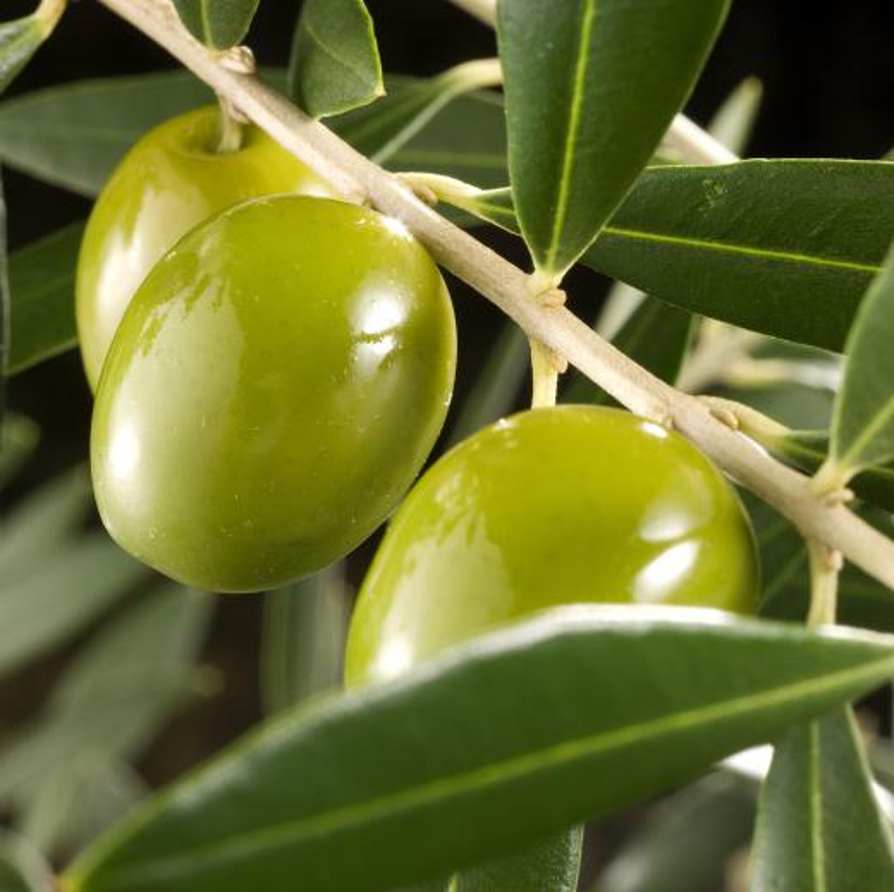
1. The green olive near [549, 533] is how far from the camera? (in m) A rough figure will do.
about 0.11 m
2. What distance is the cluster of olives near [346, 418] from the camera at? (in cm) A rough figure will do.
about 12 cm
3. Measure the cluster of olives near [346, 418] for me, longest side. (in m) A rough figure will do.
about 0.04 m
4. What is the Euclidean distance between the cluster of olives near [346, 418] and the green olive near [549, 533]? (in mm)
about 15 mm
